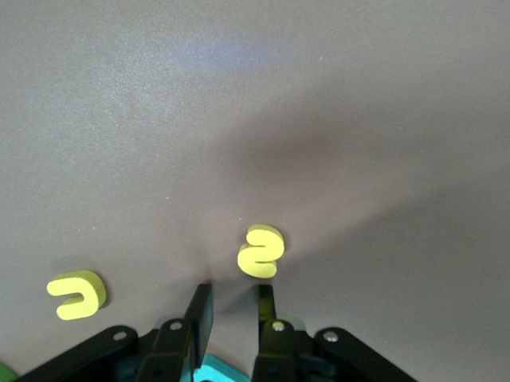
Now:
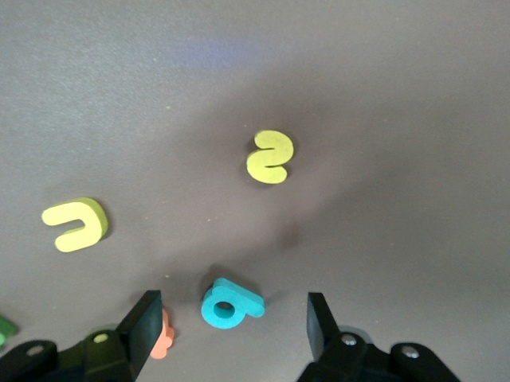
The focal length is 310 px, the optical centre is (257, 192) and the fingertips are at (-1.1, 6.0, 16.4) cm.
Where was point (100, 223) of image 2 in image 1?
[98, 297]
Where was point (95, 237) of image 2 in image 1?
[92, 309]
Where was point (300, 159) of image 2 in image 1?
[292, 254]
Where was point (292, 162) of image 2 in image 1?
[282, 258]
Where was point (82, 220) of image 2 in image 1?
[81, 293]
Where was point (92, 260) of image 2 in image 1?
[89, 327]
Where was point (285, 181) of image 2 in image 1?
[275, 276]
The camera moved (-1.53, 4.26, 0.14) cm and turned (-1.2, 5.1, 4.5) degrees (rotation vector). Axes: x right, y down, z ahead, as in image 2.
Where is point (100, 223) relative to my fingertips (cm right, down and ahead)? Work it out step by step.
In image 1: (98, 297)
Lens distortion: small
With the camera's turn undone = (98, 297) rotated by (1.2, -5.1, -4.5) degrees = (72, 309)
Disparity in y = 309 - 223 = 86 px
Pixels from centre = 309 - 192 = 117 px
Depth = (focal length * move down - pixels from centre * move ahead) / disparity = (310 * 4.26 - 117 * 0.14) / 86 = (1320.6 - 16.38) / 86 = 1304.22 / 86 = 15.2 cm
Right of the camera = (x - centre x) * depth / focal length = (100 - 257) * 15.2 / 310 = -7.7 cm
Down from the camera = (y - centre y) * depth / focal length = (223 - 192) * 15.2 / 310 = 1.5 cm
Offset = (right, down, depth) - fingertips = (-7.7, 1.5, 15.2) - (-1.1, 6.0, 16.4) = (-6.6, -4.5, -1.2) cm
Would the fingertips close on that exact spot? no
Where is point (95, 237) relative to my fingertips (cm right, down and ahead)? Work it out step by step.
In image 1: (92, 309)
Lens distortion: small
With the camera's turn undone = (92, 309) rotated by (1.2, -5.1, -4.5) degrees = (66, 322)
Disparity in y = 322 - 237 = 85 px
Pixels from centre = 322 - 192 = 130 px
Depth = (focal length * move down - pixels from centre * move ahead) / disparity = (310 * 4.26 - 130 * 0.14) / 85 = (1320.6 - 18.2) / 85 = 1302.4 / 85 = 15.3 cm
Right of the camera = (x - centre x) * depth / focal length = (95 - 257) * 15.3 / 310 = -8.0 cm
Down from the camera = (y - centre y) * depth / focal length = (237 - 192) * 15.3 / 310 = 2.2 cm
Offset = (right, down, depth) - fingertips = (-8.0, 2.2, 15.3) - (-1.1, 6.0, 16.4) = (-6.9, -3.8, -1.1) cm
Would the fingertips close on that exact spot? no
